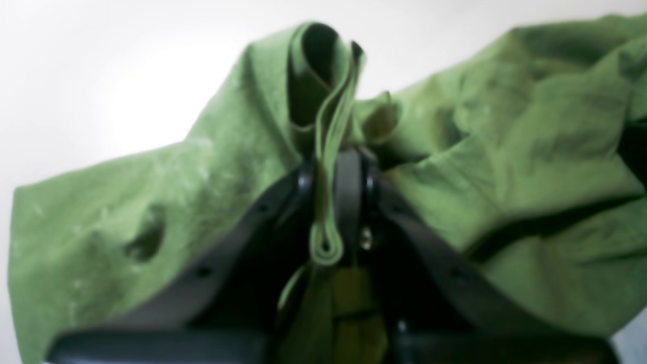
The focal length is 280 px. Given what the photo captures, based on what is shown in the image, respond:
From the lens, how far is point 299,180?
99 mm

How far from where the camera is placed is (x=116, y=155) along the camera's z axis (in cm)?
17.1

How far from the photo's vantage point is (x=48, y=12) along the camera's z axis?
0.623 feet

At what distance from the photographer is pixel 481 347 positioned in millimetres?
39

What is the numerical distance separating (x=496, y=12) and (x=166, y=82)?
0.735 ft

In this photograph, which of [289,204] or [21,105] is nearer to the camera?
[289,204]

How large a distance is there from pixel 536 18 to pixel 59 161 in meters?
0.319

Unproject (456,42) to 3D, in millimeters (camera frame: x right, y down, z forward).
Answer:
(89, -93, 187)

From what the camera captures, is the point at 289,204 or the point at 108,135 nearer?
the point at 289,204

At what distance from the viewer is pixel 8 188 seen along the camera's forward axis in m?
0.167

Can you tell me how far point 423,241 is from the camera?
0.073m

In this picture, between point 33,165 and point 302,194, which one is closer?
point 302,194

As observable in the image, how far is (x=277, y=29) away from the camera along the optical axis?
187mm

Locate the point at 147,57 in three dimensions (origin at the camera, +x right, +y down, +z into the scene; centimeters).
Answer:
(-11.1, -7.9, 18.3)

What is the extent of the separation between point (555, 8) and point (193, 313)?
0.904 ft

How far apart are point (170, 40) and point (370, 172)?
0.167 m

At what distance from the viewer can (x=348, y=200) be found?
0.098 m

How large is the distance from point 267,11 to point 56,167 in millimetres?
160

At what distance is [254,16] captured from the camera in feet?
0.616

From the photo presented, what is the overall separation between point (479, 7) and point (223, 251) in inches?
8.88

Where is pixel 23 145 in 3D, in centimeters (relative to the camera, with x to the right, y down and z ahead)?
(-17.9, -2.2, 17.2)
